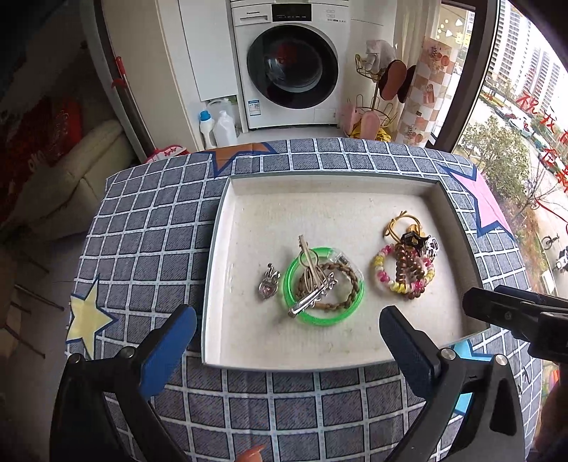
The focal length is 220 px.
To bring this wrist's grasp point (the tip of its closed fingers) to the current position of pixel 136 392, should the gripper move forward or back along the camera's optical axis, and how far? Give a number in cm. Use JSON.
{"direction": "back", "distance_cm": 8.4}

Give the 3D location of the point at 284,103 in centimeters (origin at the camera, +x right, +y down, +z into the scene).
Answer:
(-1.2, -77.6, 104.5)

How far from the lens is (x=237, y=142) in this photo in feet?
4.15

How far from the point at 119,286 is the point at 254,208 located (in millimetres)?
210

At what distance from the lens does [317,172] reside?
0.25 m

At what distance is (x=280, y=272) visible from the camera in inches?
8.83

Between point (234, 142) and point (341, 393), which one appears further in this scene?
point (234, 142)

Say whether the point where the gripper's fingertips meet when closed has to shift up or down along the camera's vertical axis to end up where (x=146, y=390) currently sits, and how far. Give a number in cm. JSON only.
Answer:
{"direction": "down", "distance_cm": 1.8}

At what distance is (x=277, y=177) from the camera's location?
0.842ft

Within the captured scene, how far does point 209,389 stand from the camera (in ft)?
0.55

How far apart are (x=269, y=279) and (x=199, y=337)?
0.09 m

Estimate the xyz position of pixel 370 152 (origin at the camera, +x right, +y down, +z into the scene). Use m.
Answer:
(0.139, -0.150, 0.321)

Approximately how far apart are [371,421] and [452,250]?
222mm

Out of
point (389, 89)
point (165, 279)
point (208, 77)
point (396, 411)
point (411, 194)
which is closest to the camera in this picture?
point (396, 411)

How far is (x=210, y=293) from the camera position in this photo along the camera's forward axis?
7.43 inches

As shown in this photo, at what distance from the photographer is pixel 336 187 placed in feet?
0.88

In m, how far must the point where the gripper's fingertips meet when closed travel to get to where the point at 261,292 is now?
0.08

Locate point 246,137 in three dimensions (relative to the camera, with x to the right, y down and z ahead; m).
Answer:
(-0.255, -0.681, 1.283)

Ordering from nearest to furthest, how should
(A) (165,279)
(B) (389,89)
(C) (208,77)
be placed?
(A) (165,279) → (B) (389,89) → (C) (208,77)

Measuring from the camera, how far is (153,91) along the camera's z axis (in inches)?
25.96

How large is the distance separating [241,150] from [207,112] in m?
1.00

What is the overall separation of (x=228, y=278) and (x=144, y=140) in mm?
1080

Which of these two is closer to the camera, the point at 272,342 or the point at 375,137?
the point at 272,342

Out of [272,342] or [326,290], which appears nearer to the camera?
[272,342]

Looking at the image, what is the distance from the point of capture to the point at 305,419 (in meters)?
0.15

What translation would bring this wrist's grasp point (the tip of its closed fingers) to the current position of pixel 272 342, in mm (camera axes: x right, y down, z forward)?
(-12, 58, 59)

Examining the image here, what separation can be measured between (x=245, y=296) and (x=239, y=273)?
0.03 metres
